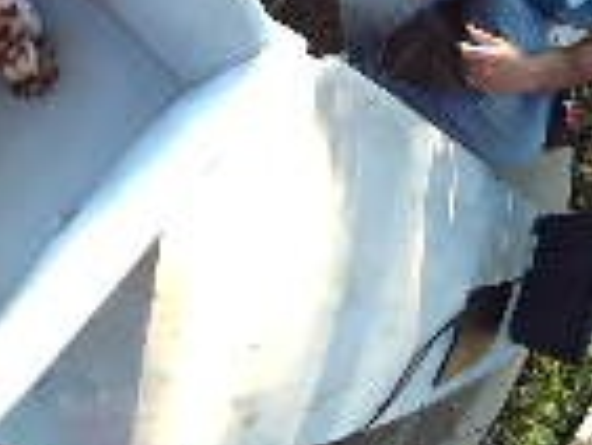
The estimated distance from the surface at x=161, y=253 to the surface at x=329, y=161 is 224 mm.
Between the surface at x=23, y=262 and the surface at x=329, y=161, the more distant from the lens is the surface at x=329, y=161.
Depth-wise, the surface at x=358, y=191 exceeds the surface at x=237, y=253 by 93 mm.
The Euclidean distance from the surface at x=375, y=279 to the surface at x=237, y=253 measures 238 mm.
